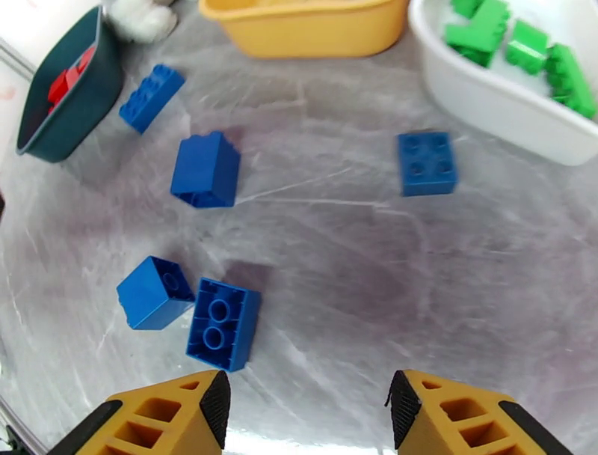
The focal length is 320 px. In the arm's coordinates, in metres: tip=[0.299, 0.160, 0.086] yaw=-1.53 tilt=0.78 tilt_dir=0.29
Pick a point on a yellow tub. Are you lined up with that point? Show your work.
Yellow tub: at (268, 29)
Where the gripper would land if lowered vertically: (345, 355)
Offset right in the image ≈ -0.036 m
Offset up in the image ≈ 0.205 m
Image right, in the arm's axes = (cos(yaw), sin(yaw)) = (cos(-1.53), sin(-1.53)) = (0.041, -0.999)
Image up, in the arm's axes = (-sin(yaw), cos(yaw)) = (0.999, 0.041)
Move = offset right × image right + offset up × image up = -0.036 × (0.041, -0.999) + 0.205 × (0.999, 0.041) = (0.203, 0.044) m
New position = tip + move = (0.299, 0.160) + (0.203, 0.044) = (0.502, 0.204) m
Length of the move = √(0.203² + 0.044²) = 0.208 m
Lined up (within 0.02 m)? 0.208 ≥ 0.02, so no
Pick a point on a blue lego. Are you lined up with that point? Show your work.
Blue lego: at (156, 294)
Where the gripper would land if lowered vertically: (345, 355)
Offset right in the image ≈ -0.105 m
Offset up in the image ≈ 0.032 m
Image right, in the arm's axes = (cos(yaw), sin(yaw)) = (cos(-1.53), sin(-1.53)) = (0.041, -0.999)
Image up, in the arm's axes = (-sin(yaw), cos(yaw)) = (0.999, 0.041)
Move = offset right × image right + offset up × image up = -0.105 × (0.041, -0.999) + 0.032 × (0.999, 0.041) = (0.028, 0.106) m
New position = tip + move = (0.299, 0.160) + (0.028, 0.106) = (0.327, 0.266) m
Length of the move = √(0.028² + 0.106²) = 0.110 m
Lined up (within 0.02 m)? 0.110 ≥ 0.02, so no
